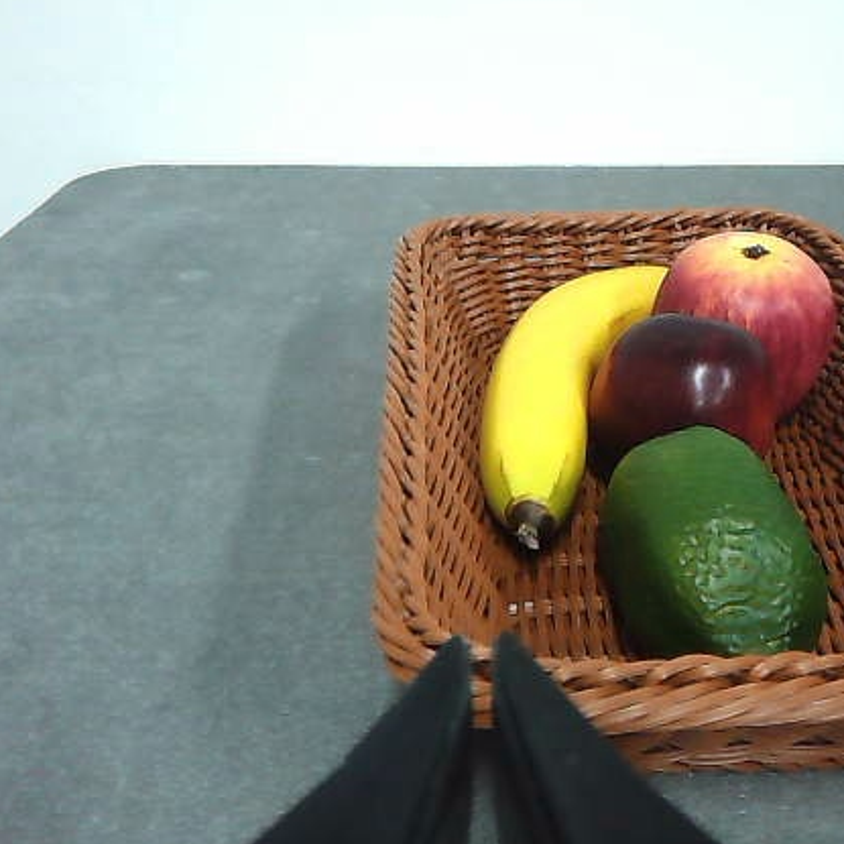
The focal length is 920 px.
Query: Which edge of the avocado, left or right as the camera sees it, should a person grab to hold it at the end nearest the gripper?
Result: Left.
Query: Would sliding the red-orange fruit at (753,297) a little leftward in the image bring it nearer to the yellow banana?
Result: Yes.
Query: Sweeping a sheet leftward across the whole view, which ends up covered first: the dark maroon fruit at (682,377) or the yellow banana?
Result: The dark maroon fruit.
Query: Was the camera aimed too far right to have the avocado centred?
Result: No.
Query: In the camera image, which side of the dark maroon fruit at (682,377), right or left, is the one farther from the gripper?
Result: Right.
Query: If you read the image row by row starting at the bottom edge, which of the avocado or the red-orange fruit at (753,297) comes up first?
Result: The avocado.
